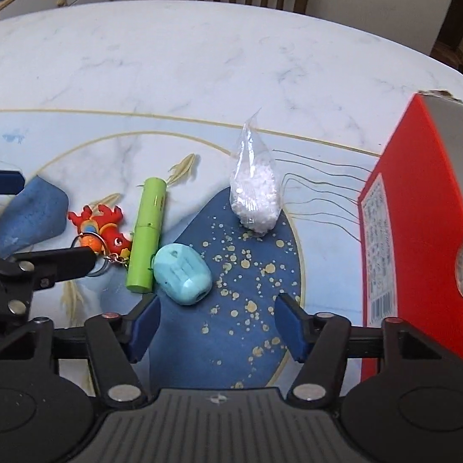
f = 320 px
How wide is the green tube, for grasping purposes? Around 1.7 centimetres.
check: width of the light-blue egg-shaped toy < 9.4 centimetres? (Y/N) Y.
Need depth of the light-blue egg-shaped toy from the camera. Around 18.2 centimetres.
